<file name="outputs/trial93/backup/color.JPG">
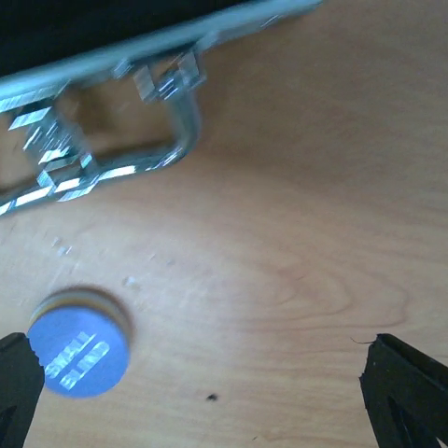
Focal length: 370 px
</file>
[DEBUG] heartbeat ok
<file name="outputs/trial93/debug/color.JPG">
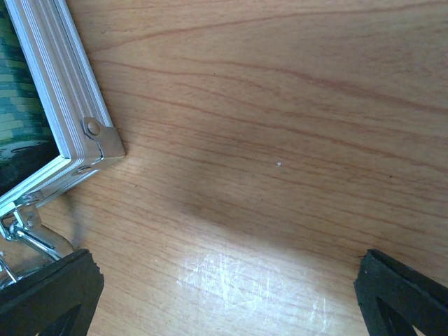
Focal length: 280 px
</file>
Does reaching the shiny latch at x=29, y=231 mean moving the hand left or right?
left
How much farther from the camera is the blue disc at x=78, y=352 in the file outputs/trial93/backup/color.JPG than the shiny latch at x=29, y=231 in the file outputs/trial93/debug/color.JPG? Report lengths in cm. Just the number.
3.6
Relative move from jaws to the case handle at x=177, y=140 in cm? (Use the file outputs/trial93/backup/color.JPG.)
left 0.9, then up 4.0, then forward 6.7
